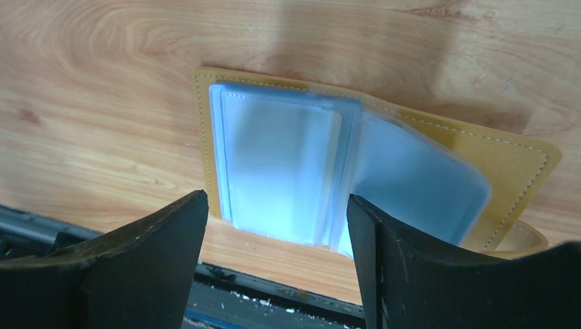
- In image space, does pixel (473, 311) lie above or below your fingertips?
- below
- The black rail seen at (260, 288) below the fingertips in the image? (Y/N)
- Y
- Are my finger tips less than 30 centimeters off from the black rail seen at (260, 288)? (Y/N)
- Y
